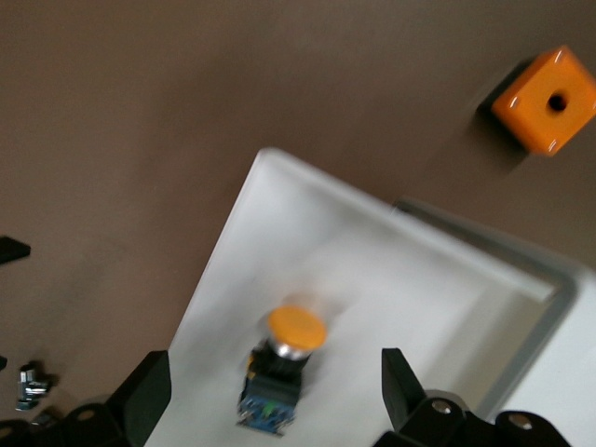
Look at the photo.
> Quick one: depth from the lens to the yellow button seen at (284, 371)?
0.233 m.
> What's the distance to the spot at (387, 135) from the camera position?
0.432 m.
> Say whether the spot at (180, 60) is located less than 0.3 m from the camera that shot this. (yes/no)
No.
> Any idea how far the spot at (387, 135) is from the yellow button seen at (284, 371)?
0.306 m.
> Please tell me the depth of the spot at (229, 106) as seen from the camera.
0.419 m.
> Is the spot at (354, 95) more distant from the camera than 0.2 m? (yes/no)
Yes.
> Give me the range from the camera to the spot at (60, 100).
0.412 m.
